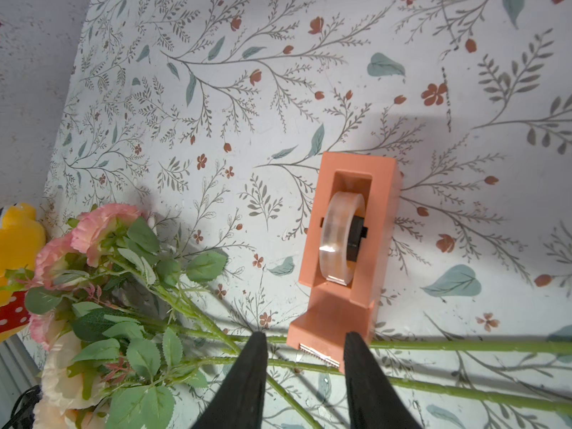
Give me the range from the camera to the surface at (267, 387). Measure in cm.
21.7 centimeters

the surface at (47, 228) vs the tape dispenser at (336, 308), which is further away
the surface at (47, 228)

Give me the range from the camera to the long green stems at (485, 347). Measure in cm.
14.0 centimeters

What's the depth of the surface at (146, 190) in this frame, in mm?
333 millimeters

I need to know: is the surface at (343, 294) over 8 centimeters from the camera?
yes

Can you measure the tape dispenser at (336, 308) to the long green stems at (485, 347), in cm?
9.4 centimeters

